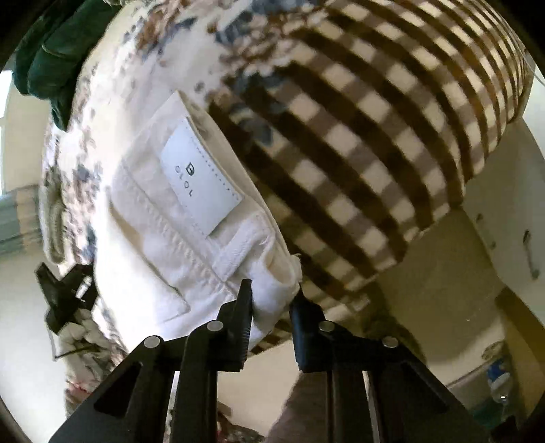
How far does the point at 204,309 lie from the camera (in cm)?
17.3

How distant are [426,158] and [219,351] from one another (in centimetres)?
12.8

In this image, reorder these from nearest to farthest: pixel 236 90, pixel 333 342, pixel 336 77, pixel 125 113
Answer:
1. pixel 333 342
2. pixel 336 77
3. pixel 236 90
4. pixel 125 113

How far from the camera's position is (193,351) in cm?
6.2

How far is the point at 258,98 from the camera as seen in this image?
0.113 meters

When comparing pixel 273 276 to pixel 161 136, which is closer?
pixel 273 276

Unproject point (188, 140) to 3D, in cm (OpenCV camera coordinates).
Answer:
(-5.7, -6.3, 13.1)

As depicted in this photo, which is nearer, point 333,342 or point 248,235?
point 333,342

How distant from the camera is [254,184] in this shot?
128 mm

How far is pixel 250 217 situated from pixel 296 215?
0.027 meters

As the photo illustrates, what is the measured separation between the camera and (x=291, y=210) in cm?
12.1

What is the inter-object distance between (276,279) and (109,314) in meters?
0.461

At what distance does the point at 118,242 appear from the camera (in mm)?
225

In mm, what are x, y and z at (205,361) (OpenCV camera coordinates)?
(-21, 43, 58)

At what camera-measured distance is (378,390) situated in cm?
4.7

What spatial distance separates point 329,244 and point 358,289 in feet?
0.110

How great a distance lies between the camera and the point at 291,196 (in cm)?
11.9
